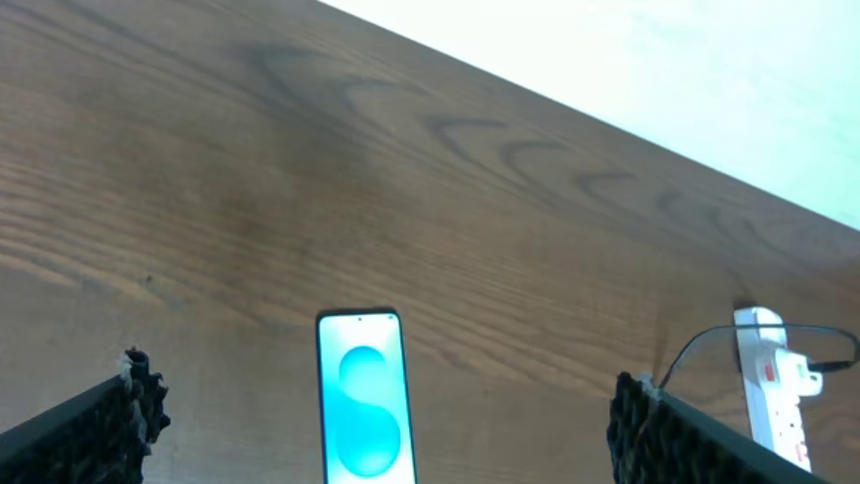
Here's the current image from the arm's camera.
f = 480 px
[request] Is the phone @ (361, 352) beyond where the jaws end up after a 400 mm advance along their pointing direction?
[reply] no
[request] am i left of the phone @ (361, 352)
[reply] no
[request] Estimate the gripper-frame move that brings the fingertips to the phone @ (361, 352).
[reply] left 24 mm / down 195 mm / forward 251 mm
